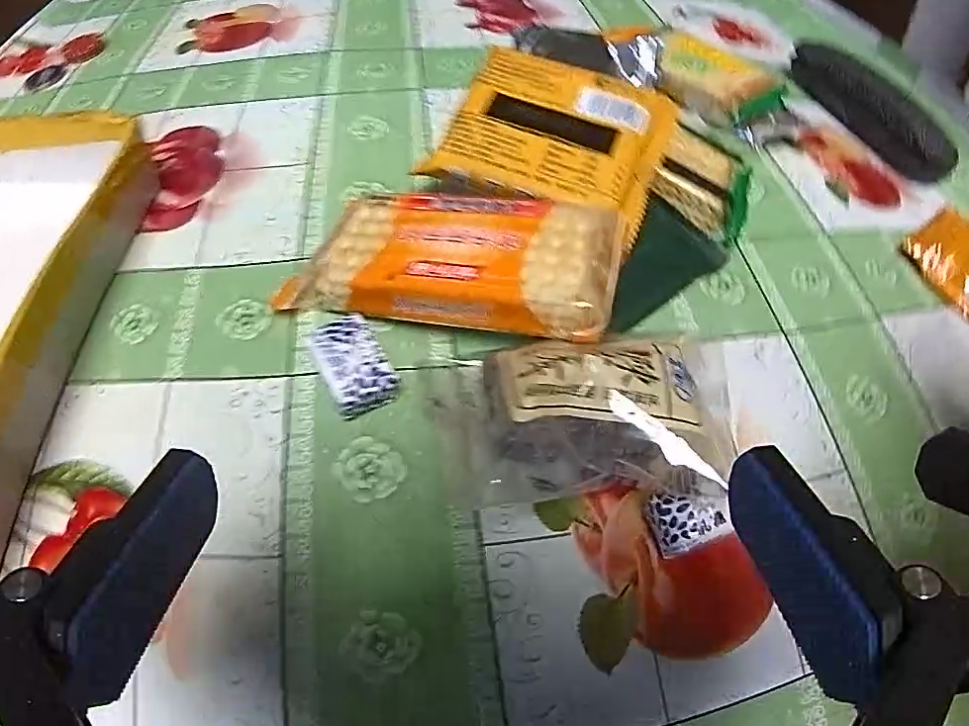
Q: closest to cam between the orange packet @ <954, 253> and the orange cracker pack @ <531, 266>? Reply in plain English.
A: When the orange packet @ <954, 253> and the orange cracker pack @ <531, 266> are compared by distance to the camera, the closer is the orange cracker pack.
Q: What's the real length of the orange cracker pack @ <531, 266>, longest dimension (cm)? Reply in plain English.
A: Based on the photo, the length of the orange cracker pack @ <531, 266> is estimated at 11.0 centimeters.
